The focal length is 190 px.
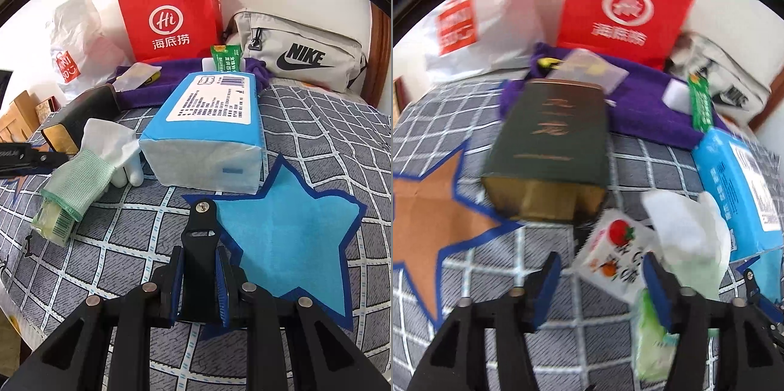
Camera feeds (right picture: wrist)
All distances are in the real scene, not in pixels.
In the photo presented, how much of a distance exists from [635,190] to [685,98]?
0.702 ft

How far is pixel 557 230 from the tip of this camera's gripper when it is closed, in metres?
0.04

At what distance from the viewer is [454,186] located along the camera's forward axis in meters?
0.14

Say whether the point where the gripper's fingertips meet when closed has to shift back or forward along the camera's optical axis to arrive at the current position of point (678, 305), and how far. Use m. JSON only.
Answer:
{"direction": "back", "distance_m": 0.063}

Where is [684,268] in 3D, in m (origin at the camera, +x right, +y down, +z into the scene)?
(0.060, 0.046, 0.099)

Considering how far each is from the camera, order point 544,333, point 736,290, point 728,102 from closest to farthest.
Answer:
point 544,333 → point 736,290 → point 728,102

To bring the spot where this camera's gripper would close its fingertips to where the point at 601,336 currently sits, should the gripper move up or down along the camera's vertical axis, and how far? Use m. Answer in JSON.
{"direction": "down", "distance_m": 0.058}

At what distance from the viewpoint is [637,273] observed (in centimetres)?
13.5

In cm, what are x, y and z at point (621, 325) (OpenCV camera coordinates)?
(2.3, 9.8, 11.3)

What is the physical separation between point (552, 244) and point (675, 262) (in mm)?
90

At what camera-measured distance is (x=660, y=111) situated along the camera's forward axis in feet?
0.86

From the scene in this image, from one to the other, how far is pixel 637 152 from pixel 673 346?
0.19 m

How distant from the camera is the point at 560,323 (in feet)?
0.35

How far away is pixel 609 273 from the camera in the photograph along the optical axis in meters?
0.13

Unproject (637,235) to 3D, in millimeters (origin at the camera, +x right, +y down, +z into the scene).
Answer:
(42, 34, 153)

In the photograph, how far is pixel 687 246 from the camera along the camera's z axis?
101 mm

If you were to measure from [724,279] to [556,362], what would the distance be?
0.597 feet

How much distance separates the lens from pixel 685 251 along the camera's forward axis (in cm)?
10.1

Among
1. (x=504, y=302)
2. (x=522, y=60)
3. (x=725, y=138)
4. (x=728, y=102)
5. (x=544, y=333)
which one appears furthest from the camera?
(x=728, y=102)

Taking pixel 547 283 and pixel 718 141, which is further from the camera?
pixel 718 141

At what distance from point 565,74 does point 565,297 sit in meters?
0.26

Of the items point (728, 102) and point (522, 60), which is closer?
point (522, 60)

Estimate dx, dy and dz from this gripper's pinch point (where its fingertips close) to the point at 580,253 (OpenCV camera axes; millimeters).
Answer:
(-15, 0, 11)

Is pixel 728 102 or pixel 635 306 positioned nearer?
pixel 635 306

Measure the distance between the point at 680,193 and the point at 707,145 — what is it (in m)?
0.08

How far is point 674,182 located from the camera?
19.4 centimetres

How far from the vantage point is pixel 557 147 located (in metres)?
0.11
